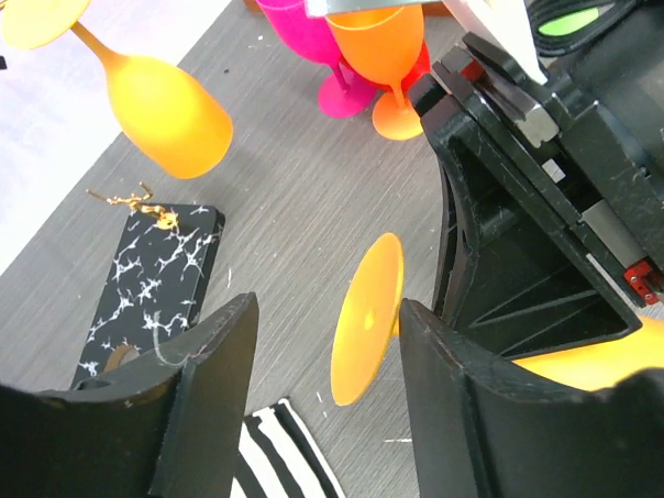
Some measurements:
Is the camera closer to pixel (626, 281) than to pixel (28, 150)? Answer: yes
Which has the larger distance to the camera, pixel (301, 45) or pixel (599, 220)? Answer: pixel (301, 45)
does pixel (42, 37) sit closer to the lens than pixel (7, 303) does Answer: yes
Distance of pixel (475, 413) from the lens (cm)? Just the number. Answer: 7.1
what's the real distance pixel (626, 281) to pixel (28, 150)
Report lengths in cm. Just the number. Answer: 70.9
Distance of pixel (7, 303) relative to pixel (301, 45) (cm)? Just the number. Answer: 54.9
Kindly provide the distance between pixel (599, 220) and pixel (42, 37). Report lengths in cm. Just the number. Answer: 31.3
